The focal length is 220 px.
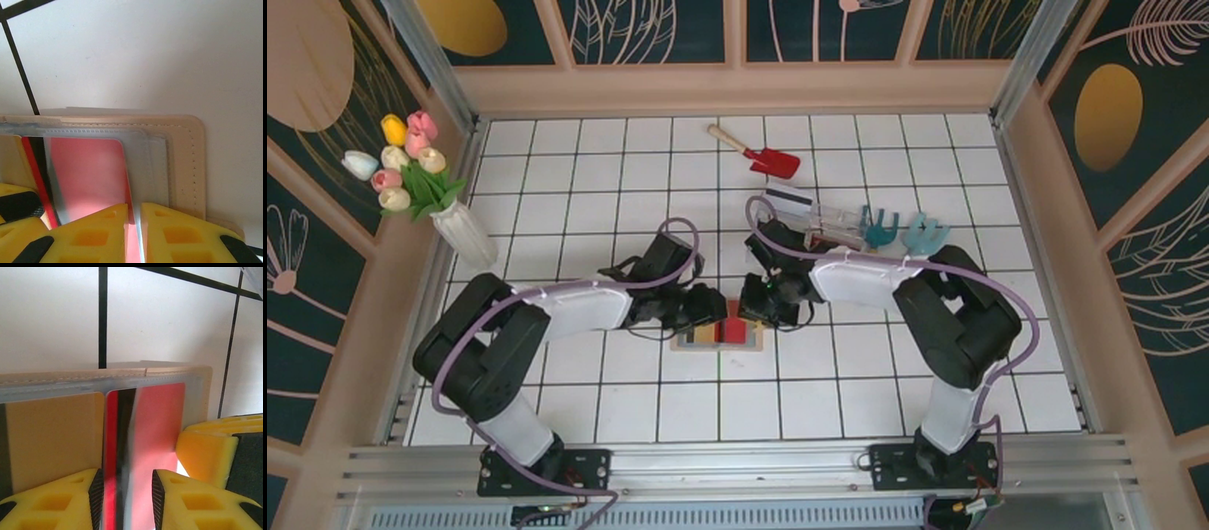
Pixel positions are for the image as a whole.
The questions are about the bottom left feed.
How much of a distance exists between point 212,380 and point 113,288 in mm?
91

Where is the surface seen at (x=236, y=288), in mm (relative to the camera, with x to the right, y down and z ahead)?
(66, -69, 137)

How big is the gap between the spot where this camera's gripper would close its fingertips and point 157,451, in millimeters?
30

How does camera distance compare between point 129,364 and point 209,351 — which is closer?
point 129,364

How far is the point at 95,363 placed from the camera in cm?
8.9

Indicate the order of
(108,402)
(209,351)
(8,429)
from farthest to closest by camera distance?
(209,351), (108,402), (8,429)

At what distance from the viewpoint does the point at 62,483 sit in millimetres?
74

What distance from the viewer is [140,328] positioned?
99mm

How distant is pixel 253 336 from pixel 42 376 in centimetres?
15.6

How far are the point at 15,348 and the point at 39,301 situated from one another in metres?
0.02

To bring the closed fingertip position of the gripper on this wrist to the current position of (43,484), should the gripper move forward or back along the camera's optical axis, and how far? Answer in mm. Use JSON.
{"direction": "back", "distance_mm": 18}

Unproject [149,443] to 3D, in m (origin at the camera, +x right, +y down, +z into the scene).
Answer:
(0.009, 0.023, 0.112)

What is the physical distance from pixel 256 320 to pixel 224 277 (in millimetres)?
54

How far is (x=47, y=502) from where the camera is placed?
68mm

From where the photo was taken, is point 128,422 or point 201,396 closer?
point 128,422

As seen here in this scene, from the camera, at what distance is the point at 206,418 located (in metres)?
0.15

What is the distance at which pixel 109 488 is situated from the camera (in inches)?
3.91

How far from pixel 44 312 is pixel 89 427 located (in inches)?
1.73

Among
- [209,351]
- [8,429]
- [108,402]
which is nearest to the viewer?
[8,429]

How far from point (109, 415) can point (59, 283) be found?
52mm

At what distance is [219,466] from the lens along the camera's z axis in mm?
93

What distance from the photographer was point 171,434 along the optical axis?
124mm

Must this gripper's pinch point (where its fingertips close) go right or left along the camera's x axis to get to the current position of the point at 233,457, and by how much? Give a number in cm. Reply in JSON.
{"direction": "right", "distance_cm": 4.4}

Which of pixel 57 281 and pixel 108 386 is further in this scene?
pixel 108 386

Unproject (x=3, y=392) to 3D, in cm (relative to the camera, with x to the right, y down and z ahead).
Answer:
(-4.0, -0.2, 6.6)

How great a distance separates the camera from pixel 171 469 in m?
0.13

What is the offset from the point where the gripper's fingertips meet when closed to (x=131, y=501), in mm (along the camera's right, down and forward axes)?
(2, 19, 18)
